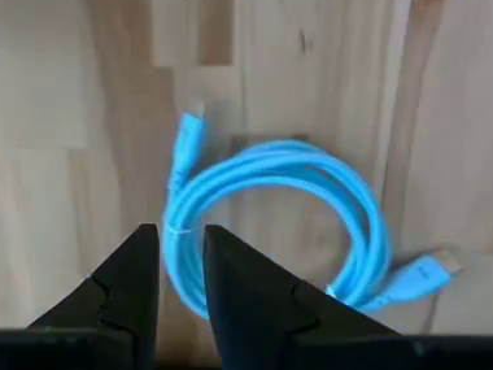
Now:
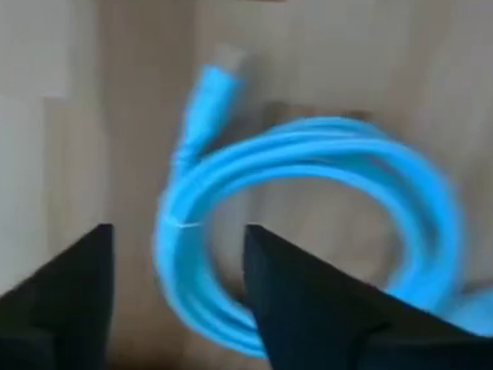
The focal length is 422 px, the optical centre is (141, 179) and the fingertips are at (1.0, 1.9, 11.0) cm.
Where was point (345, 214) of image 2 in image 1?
[302, 210]
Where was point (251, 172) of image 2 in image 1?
[226, 186]
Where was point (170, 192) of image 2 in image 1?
[169, 208]
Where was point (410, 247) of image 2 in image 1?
[352, 233]
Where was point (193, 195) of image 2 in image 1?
[186, 208]
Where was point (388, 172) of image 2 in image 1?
[327, 177]
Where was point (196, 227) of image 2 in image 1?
[191, 232]
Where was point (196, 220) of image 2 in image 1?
[190, 226]
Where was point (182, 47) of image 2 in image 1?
[164, 101]
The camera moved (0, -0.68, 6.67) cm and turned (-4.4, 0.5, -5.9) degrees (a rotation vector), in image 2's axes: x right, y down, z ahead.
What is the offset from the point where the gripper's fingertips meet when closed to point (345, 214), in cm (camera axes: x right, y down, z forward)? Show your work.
Match in image 1: (302, 210)
Lens distortion: small
Corrected for the turn = (302, 210) rotated by (4.4, -0.5, 5.9) degrees = (295, 194)
Shift in x = 295 - 345 = -50 px
Pixels from centre = 295 - 141 = 154 px
Depth = (focal length * move right - pixels from centre * move ahead) / shift = (422 * 0 - 154 * 6.67) / (-50) = (0 - 1027.18) / (-50) = -1027.18 / (-50) = 20.5 cm
Right of the camera = (x - centre x) * depth / focal length = (345 - 141) * 20.5 / 422 = 9.9 cm
Down from the camera = (y - centre y) * depth / focal length = (214 - 179) * 20.5 / 422 = 1.7 cm
From the fingertips = (right, down, depth) - fingertips = (9.9, 1.7, 20.5) - (1.0, 1.9, 11.0) = (8.9, -0.2, 9.5) cm
Would the fingertips close on that exact spot? no
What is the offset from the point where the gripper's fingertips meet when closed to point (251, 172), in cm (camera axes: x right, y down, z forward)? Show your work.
Match in image 1: (226, 186)
Lens distortion: small
Corrected for the turn = (226, 186) rotated by (4.4, -0.5, 5.9) degrees = (223, 162)
Shift in x = 223 - 251 = -28 px
Pixels from centre = 223 - 141 = 82 px
Depth = (focal length * move right - pixels from centre * move ahead) / shift = (422 * 0 - 82 * 6.67) / (-28) = (0 - 546.94) / (-28) = -546.94 / (-28) = 19.5 cm
Right of the camera = (x - centre x) * depth / focal length = (251 - 141) * 19.5 / 422 = 5.1 cm
Down from the camera = (y - centre y) * depth / focal length = (172 - 179) * 19.5 / 422 = -0.3 cm
From the fingertips = (right, down, depth) - fingertips = (5.1, -0.3, 19.5) - (1.0, 1.9, 11.0) = (4.1, -2.2, 8.5) cm
Would the fingertips close on that exact spot? no
